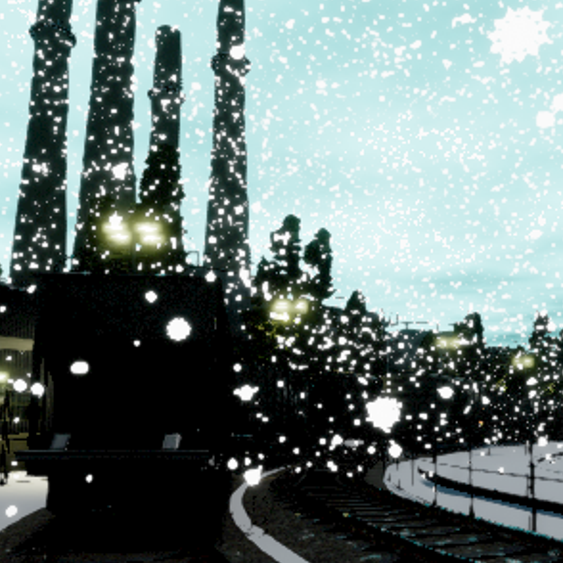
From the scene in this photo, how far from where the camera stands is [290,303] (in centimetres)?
4107

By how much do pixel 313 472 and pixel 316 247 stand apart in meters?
28.9

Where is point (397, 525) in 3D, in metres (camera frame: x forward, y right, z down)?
(10.94, 2.17, 4.59)

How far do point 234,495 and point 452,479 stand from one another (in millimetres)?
7555

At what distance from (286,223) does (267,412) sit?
65.5 ft

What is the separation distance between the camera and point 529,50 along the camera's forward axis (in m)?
1.37

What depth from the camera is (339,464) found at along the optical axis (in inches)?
1048

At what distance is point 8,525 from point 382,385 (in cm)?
3208

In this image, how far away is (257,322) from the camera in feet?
136

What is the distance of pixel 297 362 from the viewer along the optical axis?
4066cm

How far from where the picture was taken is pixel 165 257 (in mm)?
39888

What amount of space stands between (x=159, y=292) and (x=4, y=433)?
12809 mm

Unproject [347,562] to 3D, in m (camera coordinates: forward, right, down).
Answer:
(8.39, 0.96, 4.05)

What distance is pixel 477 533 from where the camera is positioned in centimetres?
1024

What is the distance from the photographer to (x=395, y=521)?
456 inches

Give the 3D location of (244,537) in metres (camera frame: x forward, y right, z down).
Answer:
(10.61, -0.66, 4.62)

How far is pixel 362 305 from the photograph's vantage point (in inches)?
2287
